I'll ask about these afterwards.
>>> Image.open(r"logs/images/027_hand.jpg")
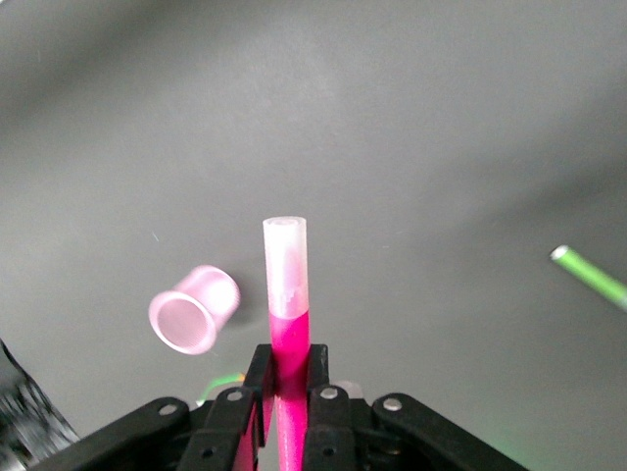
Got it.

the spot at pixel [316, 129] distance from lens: 48 cm.
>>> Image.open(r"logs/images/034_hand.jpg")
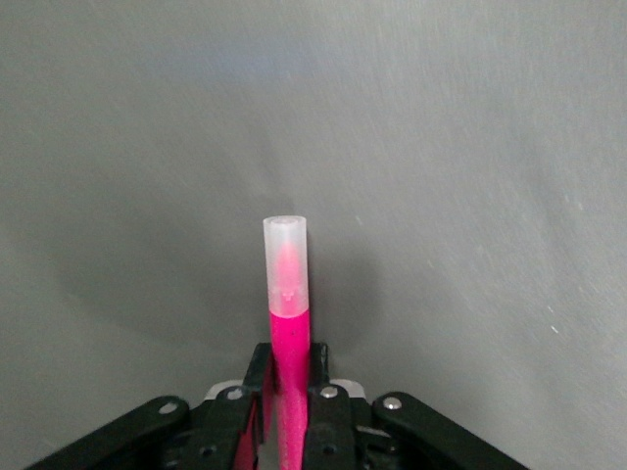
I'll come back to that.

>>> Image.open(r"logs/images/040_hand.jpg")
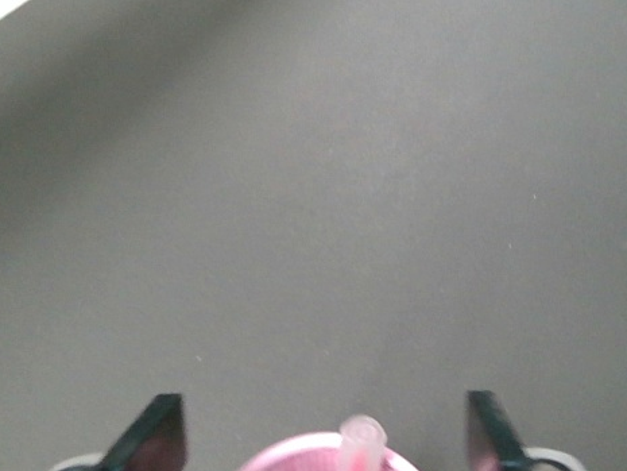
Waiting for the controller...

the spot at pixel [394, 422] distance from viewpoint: 28 cm.
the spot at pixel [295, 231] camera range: 36 cm.
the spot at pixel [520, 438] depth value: 28 cm.
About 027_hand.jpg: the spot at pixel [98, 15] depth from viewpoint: 49 cm.
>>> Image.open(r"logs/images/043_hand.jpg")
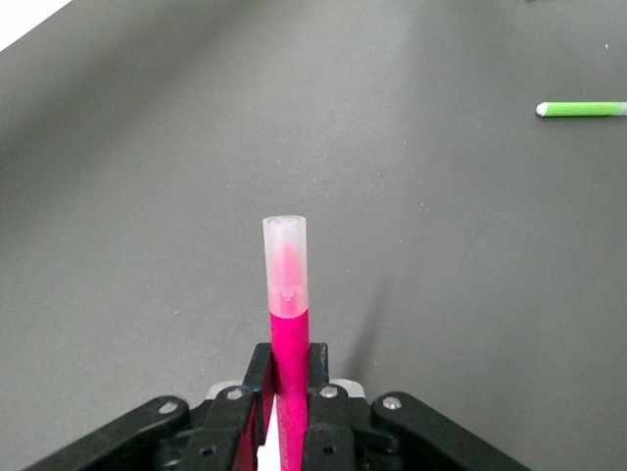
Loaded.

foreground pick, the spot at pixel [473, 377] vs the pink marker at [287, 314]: The pink marker at [287, 314].
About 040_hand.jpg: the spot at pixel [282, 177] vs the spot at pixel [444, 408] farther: The spot at pixel [282, 177].
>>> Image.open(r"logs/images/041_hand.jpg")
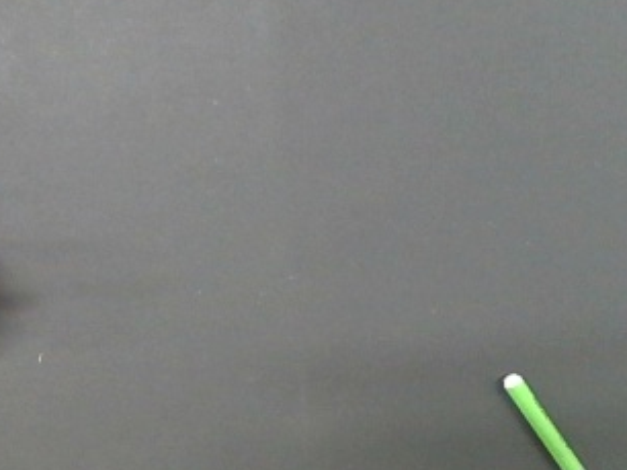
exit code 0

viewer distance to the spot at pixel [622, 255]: 66 cm.
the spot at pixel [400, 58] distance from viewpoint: 63 cm.
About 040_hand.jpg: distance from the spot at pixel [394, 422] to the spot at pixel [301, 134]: 23 cm.
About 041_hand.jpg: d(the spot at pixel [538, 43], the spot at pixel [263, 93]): 21 cm.
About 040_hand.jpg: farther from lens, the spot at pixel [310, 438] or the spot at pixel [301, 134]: The spot at pixel [301, 134].
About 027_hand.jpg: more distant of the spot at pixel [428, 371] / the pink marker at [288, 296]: The spot at pixel [428, 371].
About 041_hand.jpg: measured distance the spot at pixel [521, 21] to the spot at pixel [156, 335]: 37 cm.
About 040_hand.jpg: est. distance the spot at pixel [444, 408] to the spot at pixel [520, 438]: 4 cm.
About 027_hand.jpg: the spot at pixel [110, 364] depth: 69 cm.
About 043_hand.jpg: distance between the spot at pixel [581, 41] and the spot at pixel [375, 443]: 65 cm.
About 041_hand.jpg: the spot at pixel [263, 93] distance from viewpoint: 62 cm.
